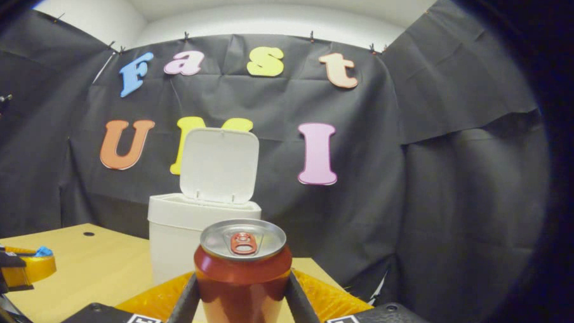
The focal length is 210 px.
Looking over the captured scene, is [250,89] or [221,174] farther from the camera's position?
[250,89]

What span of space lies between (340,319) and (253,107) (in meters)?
0.923

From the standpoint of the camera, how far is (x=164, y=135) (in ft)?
2.633

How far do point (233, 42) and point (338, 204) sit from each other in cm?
113.6

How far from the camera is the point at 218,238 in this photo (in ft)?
0.372

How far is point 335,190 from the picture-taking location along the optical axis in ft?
2.747

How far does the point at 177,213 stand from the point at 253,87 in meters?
0.821

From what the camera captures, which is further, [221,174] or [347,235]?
[347,235]

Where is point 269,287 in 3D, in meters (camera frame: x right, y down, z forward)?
(-0.006, 0.081, 0.095)

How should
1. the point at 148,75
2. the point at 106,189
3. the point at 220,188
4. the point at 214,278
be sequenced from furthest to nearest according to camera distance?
the point at 148,75
the point at 106,189
the point at 220,188
the point at 214,278

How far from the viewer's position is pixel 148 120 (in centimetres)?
80.6

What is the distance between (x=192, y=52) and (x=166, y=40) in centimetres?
33.5

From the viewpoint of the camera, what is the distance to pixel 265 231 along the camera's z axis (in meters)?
0.129

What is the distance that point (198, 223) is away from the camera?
28.3cm

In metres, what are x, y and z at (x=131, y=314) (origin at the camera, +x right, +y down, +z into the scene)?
(-0.063, 0.074, 0.041)

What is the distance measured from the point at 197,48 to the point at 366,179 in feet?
4.000

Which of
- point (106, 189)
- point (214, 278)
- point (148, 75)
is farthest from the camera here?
point (148, 75)

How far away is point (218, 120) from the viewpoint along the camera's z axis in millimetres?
850

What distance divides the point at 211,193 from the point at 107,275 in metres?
0.427

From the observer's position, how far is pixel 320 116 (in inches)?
35.28

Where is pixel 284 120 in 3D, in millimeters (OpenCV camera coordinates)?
(-8, -208, 890)

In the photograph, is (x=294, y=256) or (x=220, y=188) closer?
(x=220, y=188)

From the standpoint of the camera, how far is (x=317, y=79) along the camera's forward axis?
94.9cm
